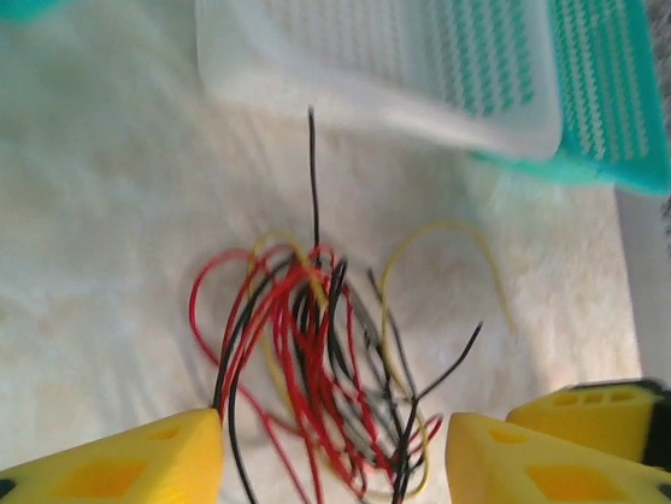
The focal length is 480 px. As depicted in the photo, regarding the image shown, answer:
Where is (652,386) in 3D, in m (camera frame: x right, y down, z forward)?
(0.145, 0.061, 0.215)

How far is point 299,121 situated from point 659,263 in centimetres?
64.1

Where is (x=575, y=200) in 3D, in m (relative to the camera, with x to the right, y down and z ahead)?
(0.300, -0.064, 0.593)

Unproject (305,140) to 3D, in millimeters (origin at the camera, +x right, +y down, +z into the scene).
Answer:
(-20, -75, 320)

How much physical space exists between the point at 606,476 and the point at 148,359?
21.1 centimetres

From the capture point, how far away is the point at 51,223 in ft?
0.698

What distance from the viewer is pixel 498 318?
1.437ft

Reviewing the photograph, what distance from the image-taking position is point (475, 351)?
1.336 feet

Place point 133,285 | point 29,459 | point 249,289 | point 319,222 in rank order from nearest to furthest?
point 29,459 → point 133,285 → point 249,289 → point 319,222

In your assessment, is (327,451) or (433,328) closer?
(327,451)

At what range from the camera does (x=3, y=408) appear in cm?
19.0

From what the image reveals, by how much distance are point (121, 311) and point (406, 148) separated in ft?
0.838

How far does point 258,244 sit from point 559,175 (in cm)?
33.1

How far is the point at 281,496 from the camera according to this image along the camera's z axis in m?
0.265

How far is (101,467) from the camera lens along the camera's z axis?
7.1 centimetres

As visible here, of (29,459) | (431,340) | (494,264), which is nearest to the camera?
(29,459)

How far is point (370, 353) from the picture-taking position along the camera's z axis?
0.328 metres

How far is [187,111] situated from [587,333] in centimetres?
51.1

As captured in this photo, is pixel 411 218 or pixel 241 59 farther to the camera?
pixel 411 218

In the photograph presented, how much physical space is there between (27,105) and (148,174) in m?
0.060

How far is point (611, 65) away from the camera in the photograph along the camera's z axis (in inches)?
21.45

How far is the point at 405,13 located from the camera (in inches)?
15.83

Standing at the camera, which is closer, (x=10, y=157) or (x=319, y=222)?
(x=10, y=157)
